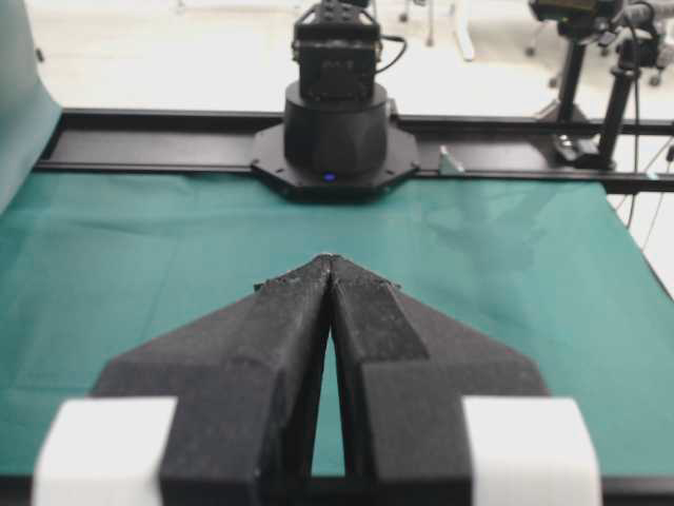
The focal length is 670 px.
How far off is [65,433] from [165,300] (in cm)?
56.4

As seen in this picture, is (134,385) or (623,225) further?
(623,225)

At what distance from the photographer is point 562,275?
65.5 cm

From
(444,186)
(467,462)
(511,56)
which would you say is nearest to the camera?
(467,462)

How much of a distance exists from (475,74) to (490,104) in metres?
0.39

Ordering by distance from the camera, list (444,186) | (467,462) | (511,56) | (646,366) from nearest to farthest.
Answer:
1. (467,462)
2. (646,366)
3. (444,186)
4. (511,56)

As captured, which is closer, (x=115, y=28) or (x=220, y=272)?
(x=220, y=272)

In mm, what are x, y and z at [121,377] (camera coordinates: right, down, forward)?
(-19, 12, 63)

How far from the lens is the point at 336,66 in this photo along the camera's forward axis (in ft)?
2.33

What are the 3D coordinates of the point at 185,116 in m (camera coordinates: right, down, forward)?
(-0.193, -0.183, 0.929)

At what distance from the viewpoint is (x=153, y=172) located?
80.7 cm

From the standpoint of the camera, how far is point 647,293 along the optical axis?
63.6cm

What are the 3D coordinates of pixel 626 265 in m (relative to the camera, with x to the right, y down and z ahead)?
(0.303, 0.017, 0.672)

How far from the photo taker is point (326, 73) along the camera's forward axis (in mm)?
714

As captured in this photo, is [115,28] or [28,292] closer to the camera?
[28,292]

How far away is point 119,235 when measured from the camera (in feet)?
2.28

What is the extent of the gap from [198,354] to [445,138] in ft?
2.91

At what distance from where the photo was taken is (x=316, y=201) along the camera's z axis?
0.76m

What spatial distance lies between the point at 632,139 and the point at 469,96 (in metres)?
2.24

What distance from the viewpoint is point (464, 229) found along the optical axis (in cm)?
72.0

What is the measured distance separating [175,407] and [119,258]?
0.63m

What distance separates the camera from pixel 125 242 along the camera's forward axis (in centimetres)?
68.3

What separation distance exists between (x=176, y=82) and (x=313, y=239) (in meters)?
2.58
